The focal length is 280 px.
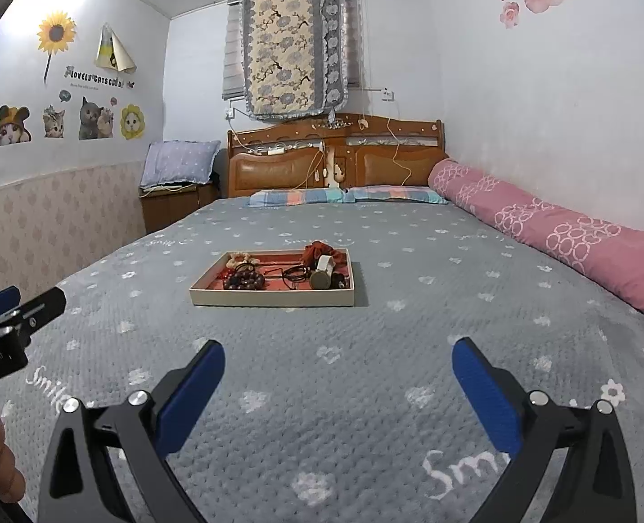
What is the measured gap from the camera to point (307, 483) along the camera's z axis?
0.619 ft

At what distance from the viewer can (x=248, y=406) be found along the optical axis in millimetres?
286

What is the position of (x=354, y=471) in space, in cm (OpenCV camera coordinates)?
(2.7, 19.2, 19.9)

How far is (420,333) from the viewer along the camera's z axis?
1.341 ft

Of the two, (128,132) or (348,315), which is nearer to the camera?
(348,315)

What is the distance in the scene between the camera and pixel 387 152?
2.00m

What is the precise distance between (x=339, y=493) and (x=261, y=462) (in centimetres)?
8.0

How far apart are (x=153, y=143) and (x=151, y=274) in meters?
2.00

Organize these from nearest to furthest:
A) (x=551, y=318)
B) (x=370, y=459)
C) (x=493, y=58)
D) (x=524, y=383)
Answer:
(x=370, y=459)
(x=524, y=383)
(x=551, y=318)
(x=493, y=58)

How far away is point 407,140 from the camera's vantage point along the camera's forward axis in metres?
2.04

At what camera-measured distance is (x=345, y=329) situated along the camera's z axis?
438mm

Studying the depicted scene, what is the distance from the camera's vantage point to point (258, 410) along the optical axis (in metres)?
0.28

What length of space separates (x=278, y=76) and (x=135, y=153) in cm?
133.3

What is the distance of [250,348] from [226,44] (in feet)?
8.54

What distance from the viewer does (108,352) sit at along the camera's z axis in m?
0.35

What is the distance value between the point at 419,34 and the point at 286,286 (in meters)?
2.49

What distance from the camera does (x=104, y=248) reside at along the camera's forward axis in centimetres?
151.1

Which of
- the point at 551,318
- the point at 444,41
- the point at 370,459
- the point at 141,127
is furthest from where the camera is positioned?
the point at 141,127

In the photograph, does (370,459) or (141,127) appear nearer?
(370,459)

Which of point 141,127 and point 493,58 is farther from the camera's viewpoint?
point 141,127

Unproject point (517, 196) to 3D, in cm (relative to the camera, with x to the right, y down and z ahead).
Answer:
(90.7, -30.2, 103.6)

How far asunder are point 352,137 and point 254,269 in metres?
1.78

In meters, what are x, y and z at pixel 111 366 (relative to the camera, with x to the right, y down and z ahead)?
(-0.333, 0.163, 0.320)
